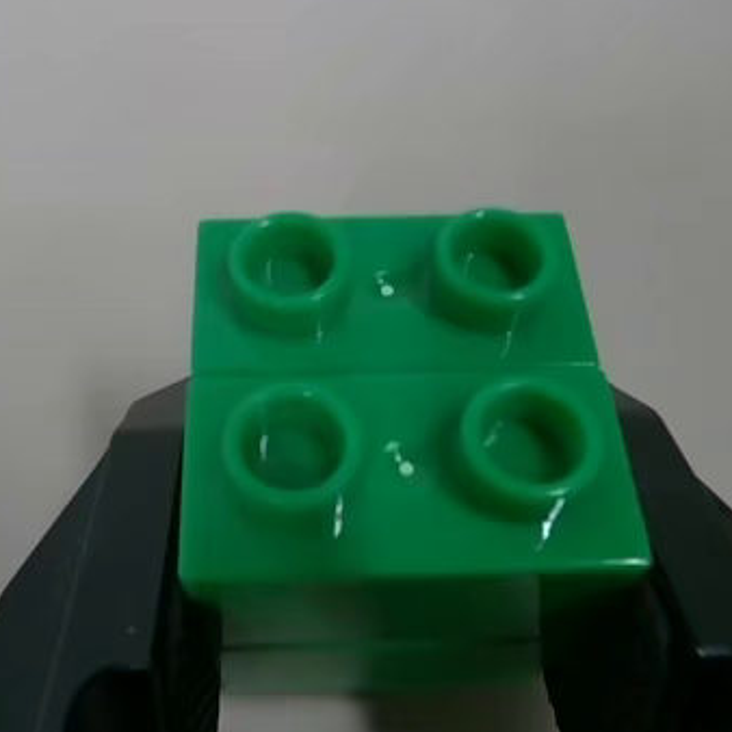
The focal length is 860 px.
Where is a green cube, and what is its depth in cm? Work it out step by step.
Position in the image: (408, 473)
Edge pixels: (186, 433), (615, 419)
Size in the image = √((615 − 186)² + (433 − 419)²) = 429 px
True size ≈ 3.5 cm
Distance from the camera = focal length × true size ÷ size in the image = 860 × 3.5 ÷ 429 = 7.0 cm
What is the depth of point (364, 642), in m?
0.07
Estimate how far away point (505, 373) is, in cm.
7.2
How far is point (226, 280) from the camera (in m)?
0.08
